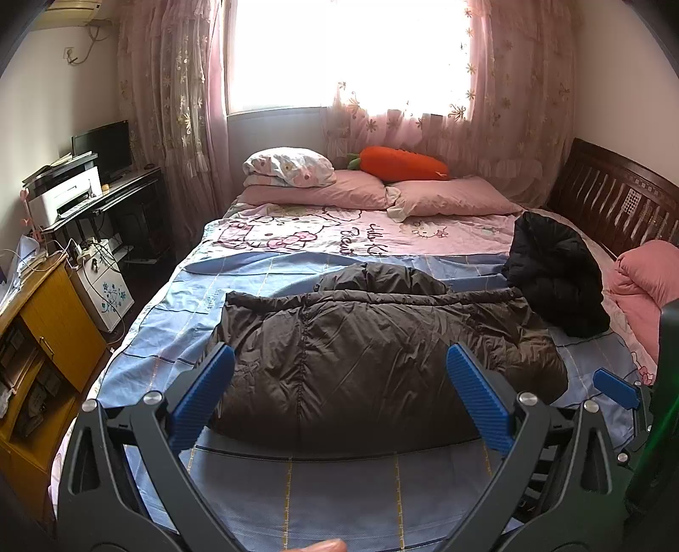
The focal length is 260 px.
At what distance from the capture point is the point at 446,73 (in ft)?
3.481

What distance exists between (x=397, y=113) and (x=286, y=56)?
74.0cm

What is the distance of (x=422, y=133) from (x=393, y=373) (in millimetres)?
1373

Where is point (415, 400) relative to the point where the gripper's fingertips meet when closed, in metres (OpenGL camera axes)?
(0.101, -0.134, -0.180)

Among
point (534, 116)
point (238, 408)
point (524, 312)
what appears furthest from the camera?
point (534, 116)

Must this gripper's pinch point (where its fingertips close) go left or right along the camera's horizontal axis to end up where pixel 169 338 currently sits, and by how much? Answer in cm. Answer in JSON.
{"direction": "left", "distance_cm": 38.2}

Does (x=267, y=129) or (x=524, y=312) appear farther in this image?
(x=267, y=129)

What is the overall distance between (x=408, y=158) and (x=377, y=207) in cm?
40.1

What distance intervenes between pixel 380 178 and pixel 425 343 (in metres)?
1.120

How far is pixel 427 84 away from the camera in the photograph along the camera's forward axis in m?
1.118

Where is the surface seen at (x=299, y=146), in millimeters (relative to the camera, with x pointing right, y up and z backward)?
(-232, 729, -1375)

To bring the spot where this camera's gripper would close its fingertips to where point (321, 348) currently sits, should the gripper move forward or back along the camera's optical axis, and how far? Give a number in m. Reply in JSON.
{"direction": "forward", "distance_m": 0.227}

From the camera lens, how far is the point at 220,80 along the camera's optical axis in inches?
44.10

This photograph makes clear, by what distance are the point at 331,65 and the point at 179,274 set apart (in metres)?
1.291

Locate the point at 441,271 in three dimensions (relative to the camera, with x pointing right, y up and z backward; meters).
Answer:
(0.299, 0.007, -0.737)

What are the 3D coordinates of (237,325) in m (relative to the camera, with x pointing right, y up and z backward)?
(-0.160, -0.081, -0.384)

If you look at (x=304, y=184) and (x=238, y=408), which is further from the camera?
(x=304, y=184)

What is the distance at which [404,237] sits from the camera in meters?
0.914

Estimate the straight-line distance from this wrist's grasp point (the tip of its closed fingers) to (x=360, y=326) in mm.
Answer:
247

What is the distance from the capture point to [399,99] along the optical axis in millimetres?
1185

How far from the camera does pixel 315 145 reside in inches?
53.78

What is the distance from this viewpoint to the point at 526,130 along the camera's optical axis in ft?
3.750

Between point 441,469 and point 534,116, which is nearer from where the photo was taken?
point 441,469

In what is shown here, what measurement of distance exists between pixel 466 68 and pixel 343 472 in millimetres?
1770

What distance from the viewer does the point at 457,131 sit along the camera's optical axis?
1.239 m

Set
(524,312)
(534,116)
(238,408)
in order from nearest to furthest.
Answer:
(238,408)
(524,312)
(534,116)

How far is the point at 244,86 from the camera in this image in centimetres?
122.8
